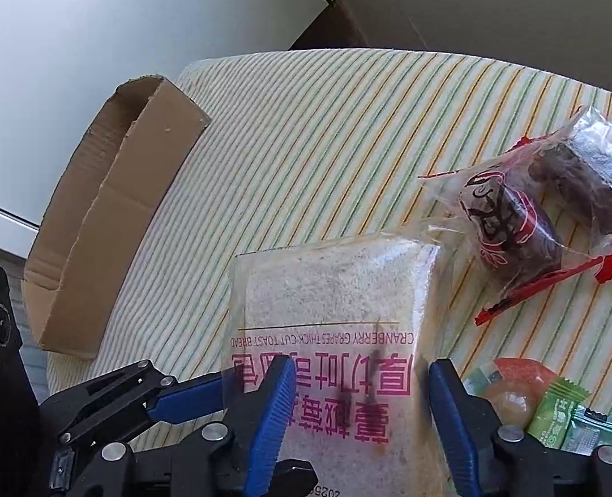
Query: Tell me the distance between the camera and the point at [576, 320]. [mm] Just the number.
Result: 106
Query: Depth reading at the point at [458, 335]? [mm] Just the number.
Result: 131
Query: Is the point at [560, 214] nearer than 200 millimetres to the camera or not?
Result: Yes
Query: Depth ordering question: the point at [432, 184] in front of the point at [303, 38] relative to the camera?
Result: Yes
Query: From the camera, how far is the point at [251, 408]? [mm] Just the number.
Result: 83
